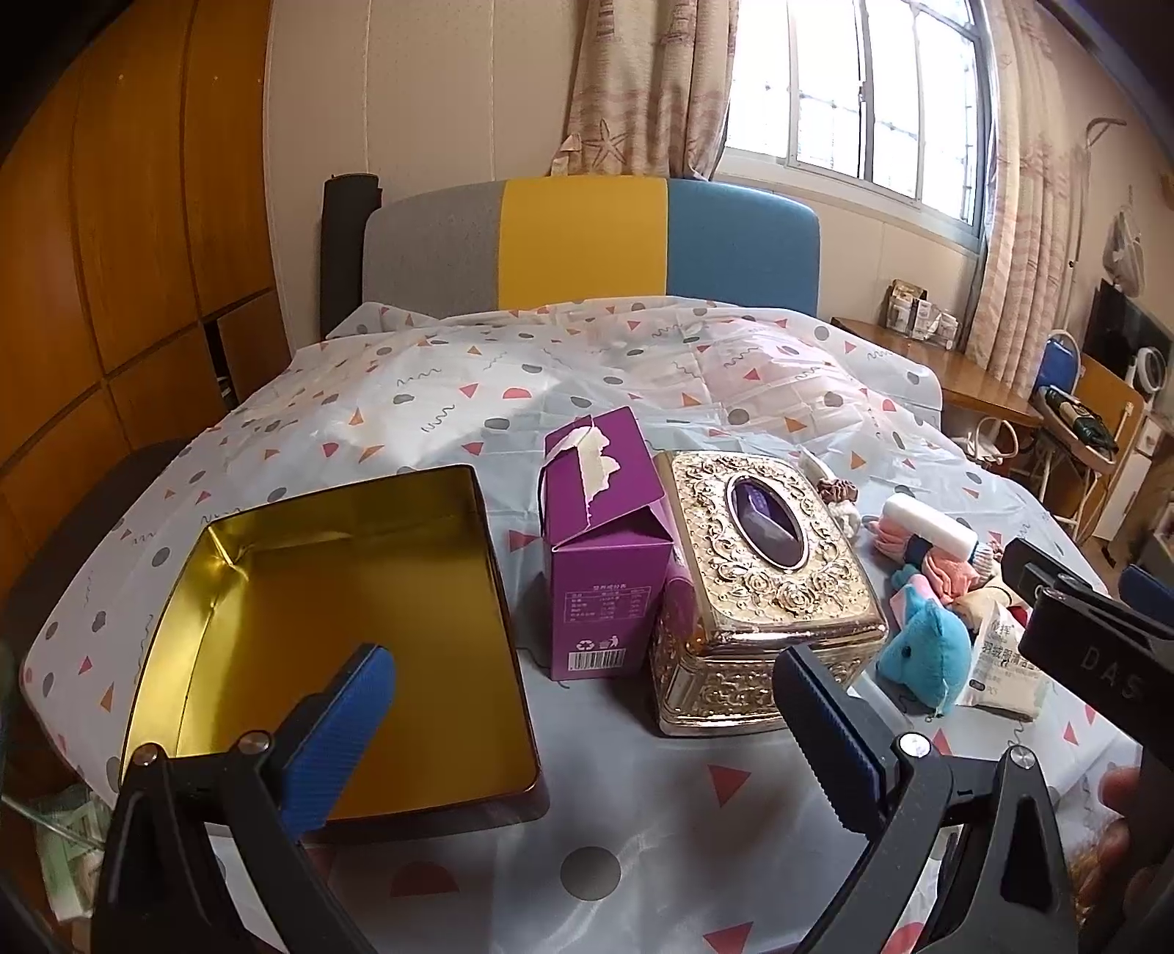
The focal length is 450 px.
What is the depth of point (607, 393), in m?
0.644
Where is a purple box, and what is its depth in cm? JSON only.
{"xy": [609, 551], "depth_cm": 20.9}
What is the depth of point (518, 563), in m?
0.361
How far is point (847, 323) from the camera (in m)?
1.085
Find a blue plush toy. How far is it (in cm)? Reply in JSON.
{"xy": [927, 657], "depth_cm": 22.7}
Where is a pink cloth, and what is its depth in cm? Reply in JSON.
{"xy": [952, 577], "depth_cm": 28.9}
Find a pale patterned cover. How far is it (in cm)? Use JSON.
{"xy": [723, 842], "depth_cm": 18.9}
